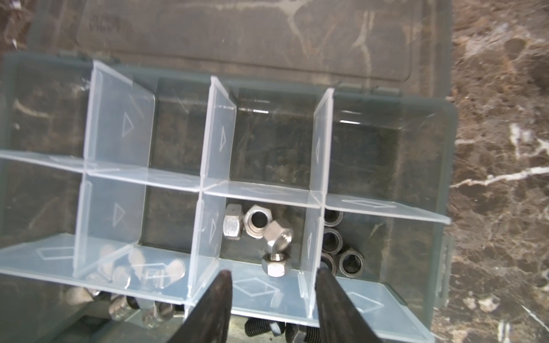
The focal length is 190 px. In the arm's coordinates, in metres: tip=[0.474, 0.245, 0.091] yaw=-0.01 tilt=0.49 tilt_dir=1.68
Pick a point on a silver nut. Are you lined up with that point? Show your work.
Silver nut: pixel (277, 233)
Spot straight below the gripper: (278, 243)
Error right in the image ≈ -0.001 m
Error up in the image ≈ 0.007 m
Image right, in the arm's axes = (cos(yaw), sin(yaw)) = (cos(-0.01), sin(-0.01)) = (1.000, -0.010)
Image up, in the arm's axes = (-sin(yaw), cos(yaw)) = (0.010, 1.000)
Move = error right * image right + error up * image up = -0.001 * (1.000, -0.010) + 0.007 * (0.010, 1.000) = (-0.001, 0.007) m
New position = tip + move = (0.474, 0.245) + (-0.001, 0.007) = (0.473, 0.252) m
Length of the move = sqrt((-0.001)^2 + 0.007^2) = 0.007 m
Lined up (within 0.02 m)? 0.007 < 0.02, so yes
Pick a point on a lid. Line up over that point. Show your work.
Lid: pixel (370, 43)
Spot straight below the gripper: (278, 243)
Error right in the image ≈ 0.076 m
Error up in the image ≈ 0.155 m
Image right, in the arm's axes = (cos(yaw), sin(yaw)) = (cos(-0.01), sin(-0.01)) = (1.000, -0.010)
Image up, in the arm's axes = (-sin(yaw), cos(yaw)) = (0.010, 1.000)
Move = error right * image right + error up * image up = 0.076 * (1.000, -0.010) + 0.155 * (0.010, 1.000) = (0.078, 0.154) m
New position = tip + move = (0.474, 0.245) + (0.078, 0.154) = (0.552, 0.399) m
Length of the move = sqrt(0.078^2 + 0.154^2) = 0.173 m
Already lined up (within 0.02 m)? 0.173 >= 0.02, so no
